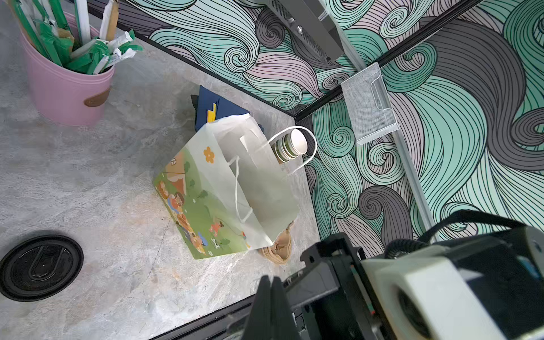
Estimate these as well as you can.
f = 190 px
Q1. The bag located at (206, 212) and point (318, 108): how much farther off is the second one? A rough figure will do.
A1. Roughly 67 cm

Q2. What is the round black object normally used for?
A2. It is normally used to cover the top of a drink cup.

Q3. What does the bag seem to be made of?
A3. Paper

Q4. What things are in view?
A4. Paper bag, pink container, wrapped straws, black lid, striped cup, robot parts

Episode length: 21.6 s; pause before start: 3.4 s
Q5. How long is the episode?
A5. The episode is 21.6 s long.

